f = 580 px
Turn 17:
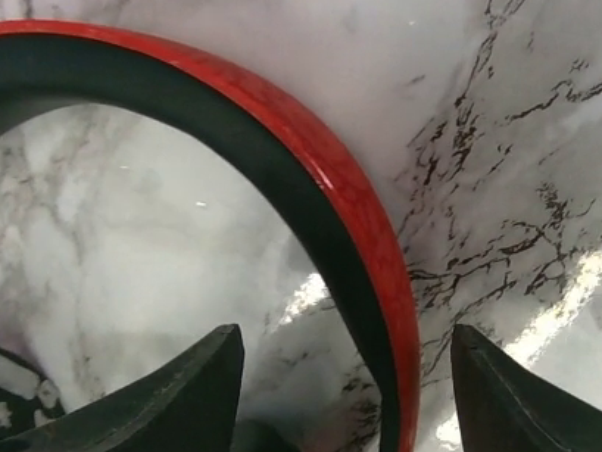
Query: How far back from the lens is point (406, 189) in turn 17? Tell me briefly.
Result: Depth: 15.4 centimetres.
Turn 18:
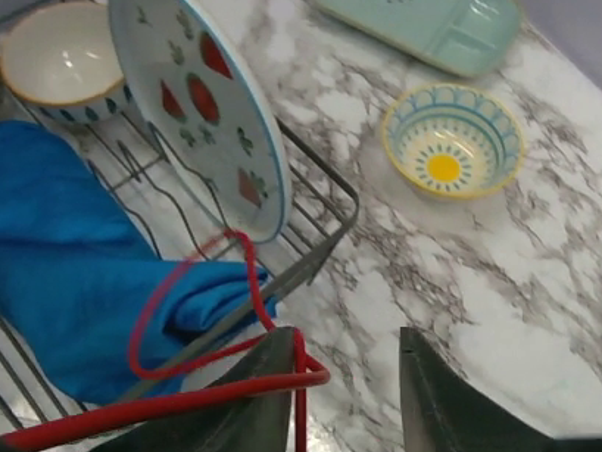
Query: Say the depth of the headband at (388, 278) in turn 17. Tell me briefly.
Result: Close to 12.7 centimetres.
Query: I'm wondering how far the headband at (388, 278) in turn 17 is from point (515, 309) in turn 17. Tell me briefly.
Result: roughly 5.2 centimetres
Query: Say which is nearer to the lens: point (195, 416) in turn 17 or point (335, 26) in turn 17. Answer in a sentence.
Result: Point (195, 416) in turn 17 is nearer the lens.
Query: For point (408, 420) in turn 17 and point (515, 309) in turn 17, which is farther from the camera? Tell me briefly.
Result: Looks like point (515, 309) in turn 17.
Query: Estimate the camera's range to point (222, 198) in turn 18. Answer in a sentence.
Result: That's 49.9 centimetres.
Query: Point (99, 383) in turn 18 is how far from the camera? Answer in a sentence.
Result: I'd estimate 38.1 centimetres.
